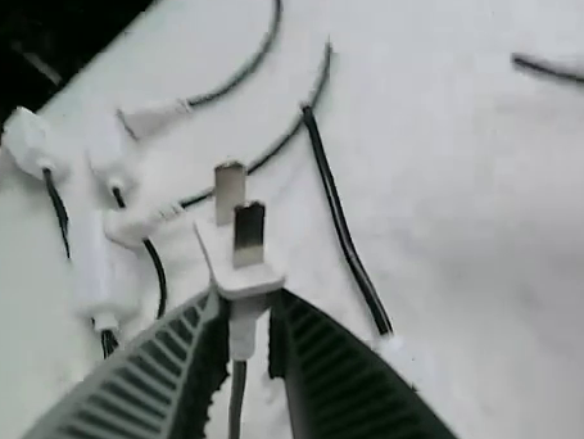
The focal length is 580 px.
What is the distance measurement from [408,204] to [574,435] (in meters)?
0.095

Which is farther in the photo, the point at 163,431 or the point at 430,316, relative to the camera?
the point at 430,316

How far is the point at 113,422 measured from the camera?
0.092 metres

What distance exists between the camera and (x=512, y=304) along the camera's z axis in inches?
8.33

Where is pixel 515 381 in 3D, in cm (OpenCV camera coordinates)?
(7.4, 5.4, 20.2)

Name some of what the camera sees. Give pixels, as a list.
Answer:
- black cord (338, 215)
- white two-prong plug (240, 263)

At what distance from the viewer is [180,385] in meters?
0.101

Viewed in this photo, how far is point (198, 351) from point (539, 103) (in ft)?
0.595

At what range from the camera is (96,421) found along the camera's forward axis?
9.3 centimetres

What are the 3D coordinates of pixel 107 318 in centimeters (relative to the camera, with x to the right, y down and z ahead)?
(-8.5, 4.6, 26.8)

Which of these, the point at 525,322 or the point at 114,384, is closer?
the point at 114,384

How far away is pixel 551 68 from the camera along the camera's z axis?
235 millimetres

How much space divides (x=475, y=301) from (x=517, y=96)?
0.275 feet

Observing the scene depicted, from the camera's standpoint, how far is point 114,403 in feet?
0.316

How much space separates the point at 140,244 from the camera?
0.965 ft

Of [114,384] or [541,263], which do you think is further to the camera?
[541,263]

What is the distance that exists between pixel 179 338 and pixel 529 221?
155mm

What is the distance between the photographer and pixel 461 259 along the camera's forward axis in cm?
22.2
